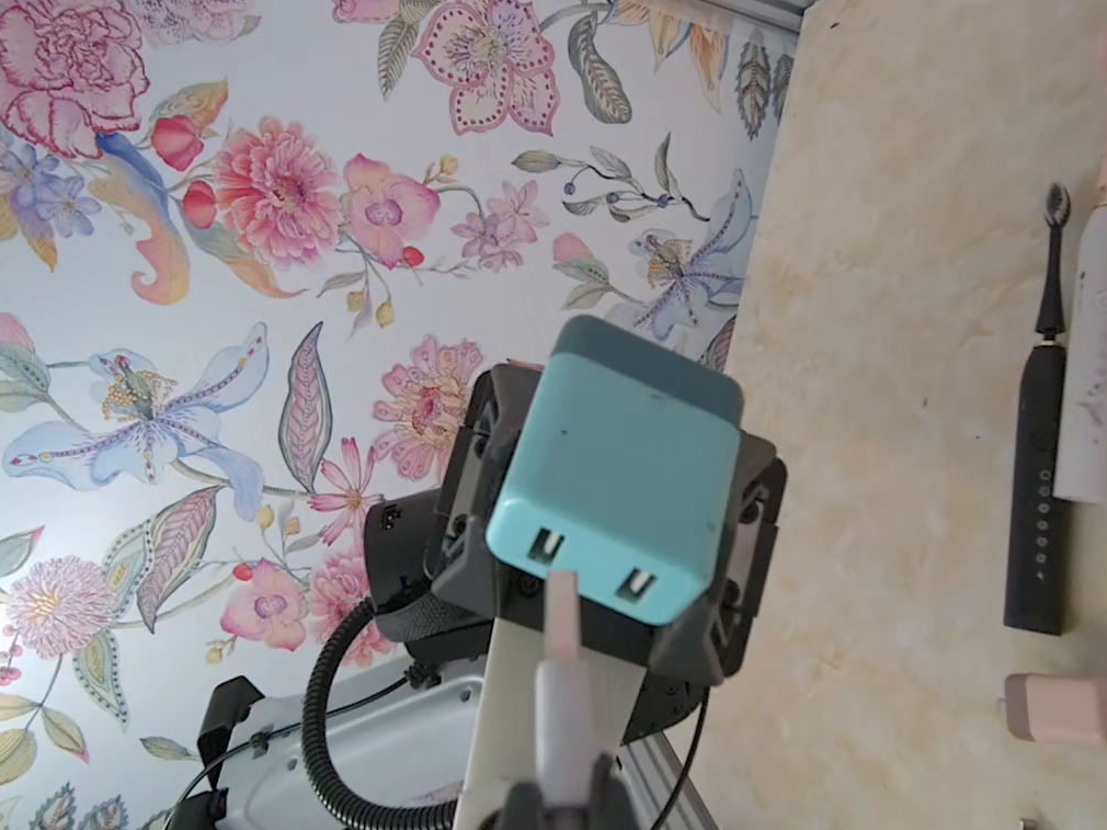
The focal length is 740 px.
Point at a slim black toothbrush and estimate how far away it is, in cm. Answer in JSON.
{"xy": [1038, 556], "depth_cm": 35.6}
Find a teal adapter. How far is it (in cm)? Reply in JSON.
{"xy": [622, 469], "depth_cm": 13.1}
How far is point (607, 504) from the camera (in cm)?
12.8
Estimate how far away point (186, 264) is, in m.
0.72
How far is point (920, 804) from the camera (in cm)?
42.7
